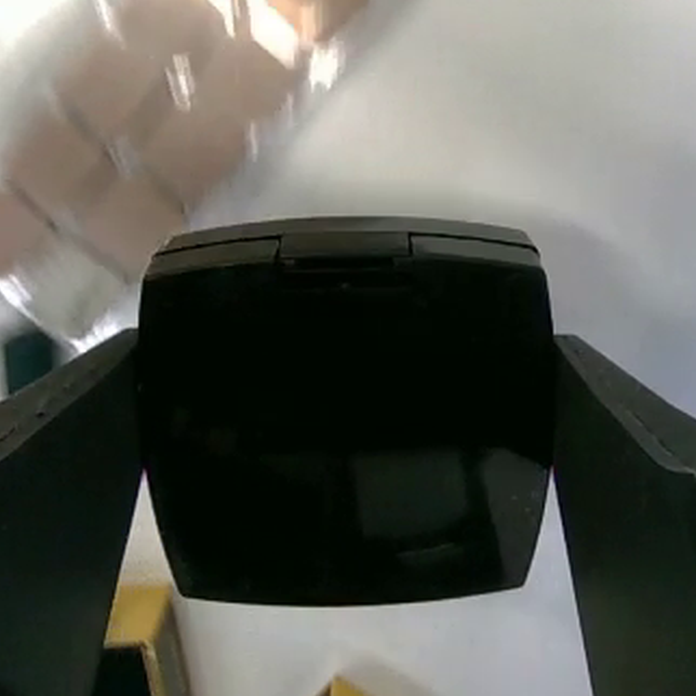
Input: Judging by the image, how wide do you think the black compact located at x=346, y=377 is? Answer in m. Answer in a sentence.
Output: I'd say 0.066 m.
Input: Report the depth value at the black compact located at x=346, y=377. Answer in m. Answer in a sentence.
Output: I'd estimate 0.133 m.
